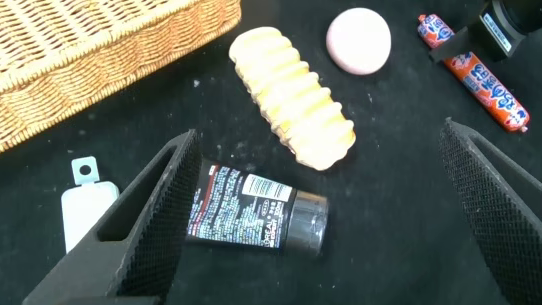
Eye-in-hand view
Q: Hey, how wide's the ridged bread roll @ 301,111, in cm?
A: Somewhere near 6.1 cm.
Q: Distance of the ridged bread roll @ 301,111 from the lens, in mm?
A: About 276 mm from the camera.
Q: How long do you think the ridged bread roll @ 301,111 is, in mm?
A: About 145 mm.
